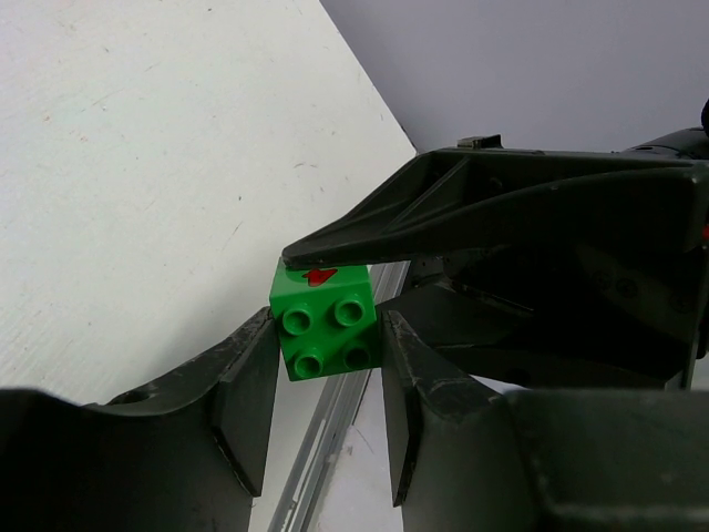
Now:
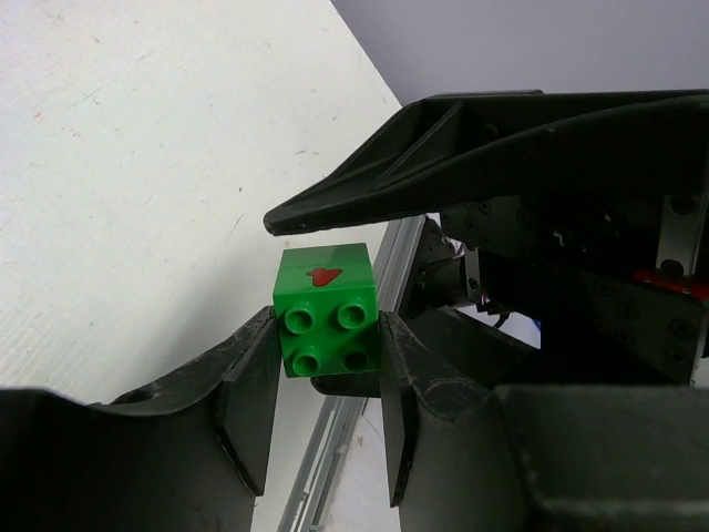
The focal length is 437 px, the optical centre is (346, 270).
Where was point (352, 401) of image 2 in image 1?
[343, 411]
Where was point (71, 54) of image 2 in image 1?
[81, 62]
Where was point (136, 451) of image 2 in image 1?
on the gripper
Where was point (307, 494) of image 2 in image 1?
[295, 503]
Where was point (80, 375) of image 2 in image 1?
[76, 373]
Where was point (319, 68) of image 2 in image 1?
[319, 84]
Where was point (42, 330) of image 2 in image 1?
[41, 328]
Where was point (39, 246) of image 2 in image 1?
[42, 245]
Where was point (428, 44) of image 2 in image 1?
[425, 65]
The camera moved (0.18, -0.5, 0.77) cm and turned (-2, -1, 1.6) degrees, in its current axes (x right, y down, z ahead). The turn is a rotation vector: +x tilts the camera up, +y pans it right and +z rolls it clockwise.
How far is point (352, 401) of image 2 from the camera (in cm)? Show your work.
Same point in image 1: (343, 411)
Lens distortion: small
With the camera's turn undone = (343, 411) rotated by (2, 1, -1.6) degrees = (354, 394)
Disparity in y = 394 - 401 = -7 px, too small to triangulate
Depth: about 41.3 cm
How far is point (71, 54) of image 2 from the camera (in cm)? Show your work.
Same point in image 1: (81, 62)
Lens distortion: small
With the camera's turn undone = (81, 62) rotated by (2, 1, -1.6) degrees = (81, 53)
Disparity in x = 81 - 71 = 10 px
Pixels from centre = 81 - 346 = -265 px
Depth = (focal length * move right - pixels from centre * move ahead) / disparity = (437 * 0.18 - (-265) * 0.77) / 10 = (78.66 - (-204.05)) / 10 = 282.71 / 10 = 28.3 cm
